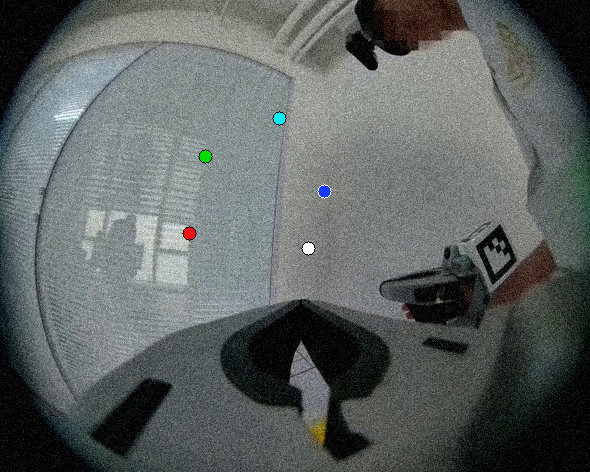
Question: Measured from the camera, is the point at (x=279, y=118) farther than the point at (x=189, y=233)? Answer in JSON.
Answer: {"estimate": true}

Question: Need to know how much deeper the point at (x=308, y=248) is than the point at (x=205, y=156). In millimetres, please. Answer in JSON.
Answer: {"estimate_mm": 197}

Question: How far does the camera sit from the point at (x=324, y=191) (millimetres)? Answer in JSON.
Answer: {"estimate_mm": 708}

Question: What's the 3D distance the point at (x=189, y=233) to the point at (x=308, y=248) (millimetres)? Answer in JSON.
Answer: {"estimate_mm": 461}

